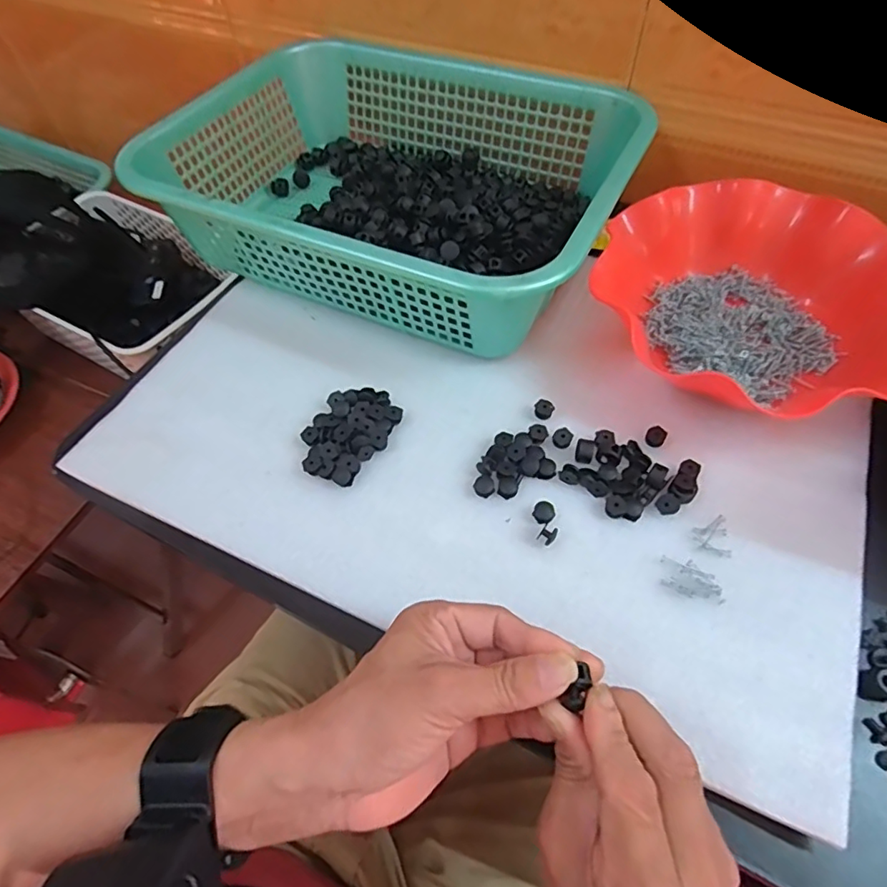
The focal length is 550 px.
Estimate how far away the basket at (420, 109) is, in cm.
49.6
